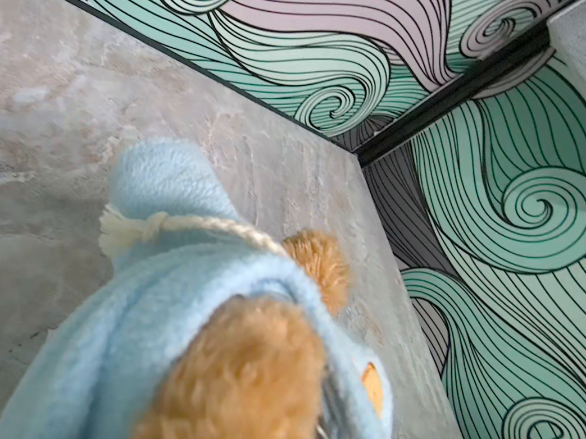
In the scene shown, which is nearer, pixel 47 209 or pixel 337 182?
pixel 47 209

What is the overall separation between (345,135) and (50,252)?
62.9 cm

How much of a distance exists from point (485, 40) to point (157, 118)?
546 millimetres

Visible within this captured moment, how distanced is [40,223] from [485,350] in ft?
2.182

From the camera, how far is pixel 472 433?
0.651m

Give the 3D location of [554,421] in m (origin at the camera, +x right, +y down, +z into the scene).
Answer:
(0.350, 0.266, 0.608)

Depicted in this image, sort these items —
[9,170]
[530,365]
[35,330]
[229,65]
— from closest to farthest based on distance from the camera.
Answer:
[35,330] → [9,170] → [229,65] → [530,365]

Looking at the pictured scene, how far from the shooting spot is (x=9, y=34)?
27.4 cm

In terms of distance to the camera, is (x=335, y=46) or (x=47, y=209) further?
(x=335, y=46)

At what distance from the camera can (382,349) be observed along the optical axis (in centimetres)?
51.8

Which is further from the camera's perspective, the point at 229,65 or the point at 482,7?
the point at 482,7

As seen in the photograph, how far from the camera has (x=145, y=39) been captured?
1.456 ft

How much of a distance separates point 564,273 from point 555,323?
0.066 meters

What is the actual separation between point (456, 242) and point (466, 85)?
0.796 feet

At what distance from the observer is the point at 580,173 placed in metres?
0.653

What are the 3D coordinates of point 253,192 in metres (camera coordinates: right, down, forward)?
(-0.049, -0.028, 0.450)

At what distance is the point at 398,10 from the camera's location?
0.583 metres

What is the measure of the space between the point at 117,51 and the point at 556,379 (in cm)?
69.6

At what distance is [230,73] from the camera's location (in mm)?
548

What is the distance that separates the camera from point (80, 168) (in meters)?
0.272

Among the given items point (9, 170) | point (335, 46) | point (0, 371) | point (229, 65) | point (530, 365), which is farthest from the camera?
point (530, 365)

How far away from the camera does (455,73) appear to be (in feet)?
2.419

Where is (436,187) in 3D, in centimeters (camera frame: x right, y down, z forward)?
(23.6, -4.8, 75.3)
